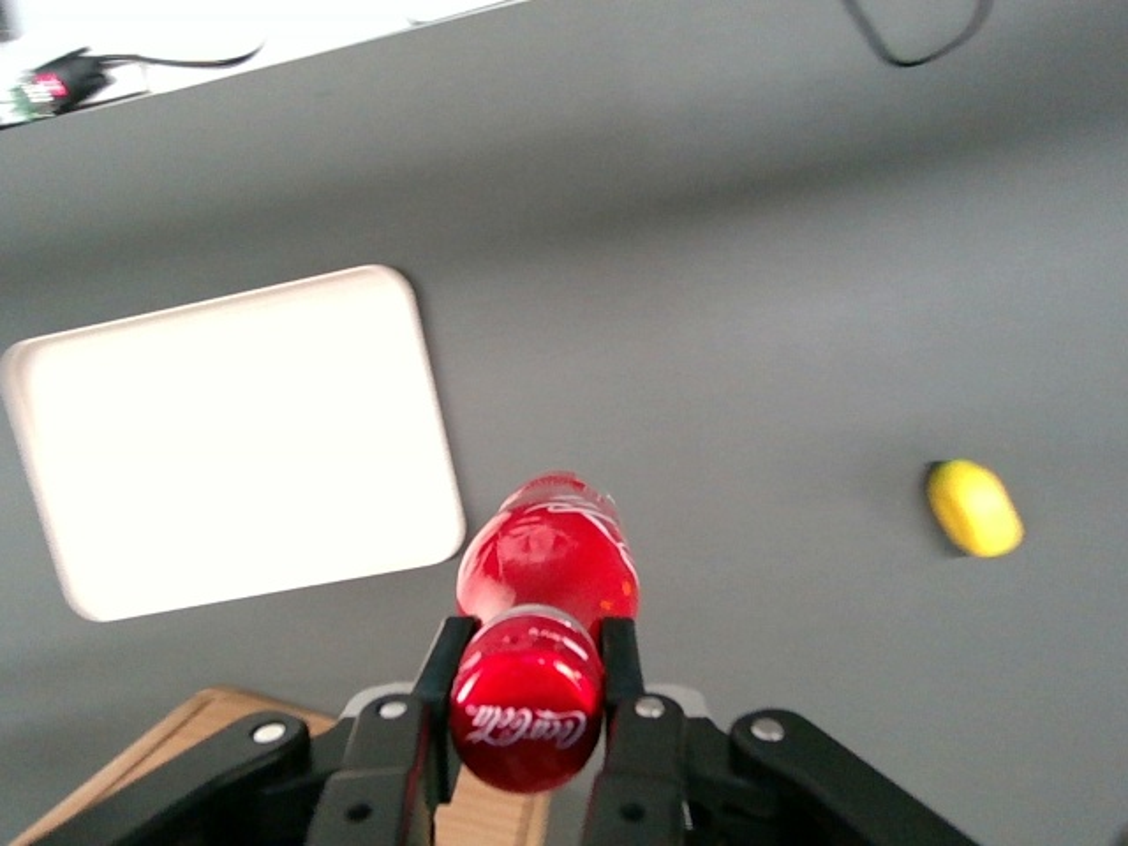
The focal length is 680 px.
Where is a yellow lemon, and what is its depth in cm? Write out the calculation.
Position in the image: (973, 508)
Edge pixels: (947, 460), (996, 556)
Size in pixels = √((996 - 947)² + (556 - 460)²) = 108 px
Actual size ≈ 8.5 cm
Distance = focal length × actual size / size in pixels = 680 × 8.5 / 108 = 53.5 cm
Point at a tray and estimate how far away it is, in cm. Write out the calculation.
Position in the image: (240, 436)
Edge pixels: (34, 495), (439, 406)
Size in pixels = √((439 - 34)² + (495 - 406)²) = 415 px
Actual size ≈ 38.4 cm
Distance = focal length × actual size / size in pixels = 680 × 38.4 / 415 = 62.9 cm
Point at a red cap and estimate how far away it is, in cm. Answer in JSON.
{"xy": [529, 721], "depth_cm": 11.1}
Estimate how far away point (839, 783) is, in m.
0.088
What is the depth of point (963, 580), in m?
0.587
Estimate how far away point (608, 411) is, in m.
0.580
